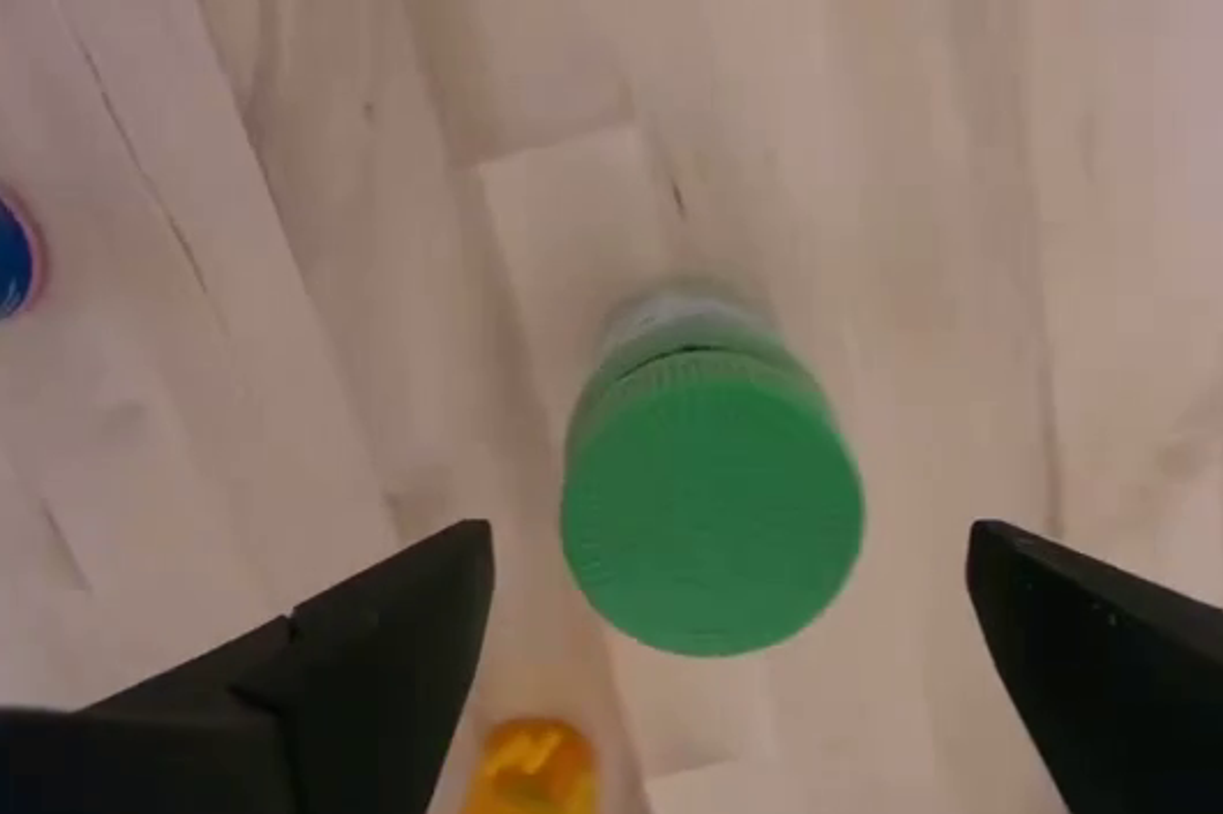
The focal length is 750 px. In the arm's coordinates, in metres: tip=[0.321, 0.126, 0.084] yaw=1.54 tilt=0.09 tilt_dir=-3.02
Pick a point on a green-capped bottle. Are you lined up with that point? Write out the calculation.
Green-capped bottle: at (714, 494)
Spot straight below the gripper: (741, 549)
Error right in the picture ≈ -0.004 m
Error up in the picture ≈ 0.011 m
Picture right, in the arm's axes = (cos(yaw), sin(yaw)) = (cos(1.54), sin(1.54)) = (0.031, 1.000)
Picture up, in the arm's axes = (-sin(yaw), cos(yaw)) = (-1.000, 0.031)
Move = error right · picture right + error up · picture up = -0.004 · (0.031, 1.000) + 0.011 · (-1.000, 0.031) = (-0.011, -0.004) m
Goal = tip + move = (0.321, 0.126) + (-0.011, -0.004) = (0.310, 0.122) m
Distance to move = √((-0.011)² + (-0.004)²) = 0.012 m
Lined up (within 0.02 m)? 0.012 < 0.02, so yes
